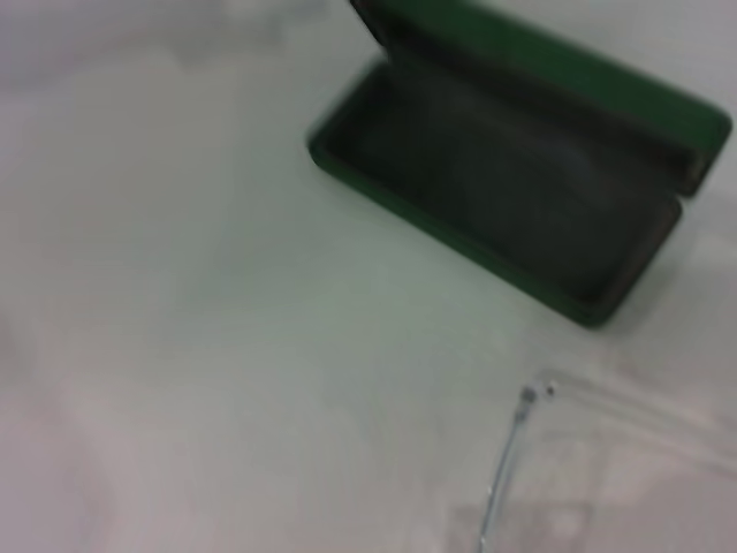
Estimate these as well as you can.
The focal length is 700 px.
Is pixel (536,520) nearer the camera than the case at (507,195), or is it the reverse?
pixel (536,520)
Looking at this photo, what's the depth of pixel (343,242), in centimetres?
32.4
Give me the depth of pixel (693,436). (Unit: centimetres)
26.8
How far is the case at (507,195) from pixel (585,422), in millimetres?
103
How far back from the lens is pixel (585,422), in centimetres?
27.4
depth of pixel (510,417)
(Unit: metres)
0.278
